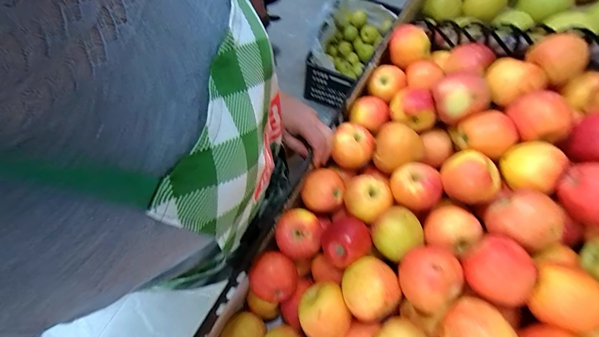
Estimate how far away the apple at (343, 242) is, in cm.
42.1
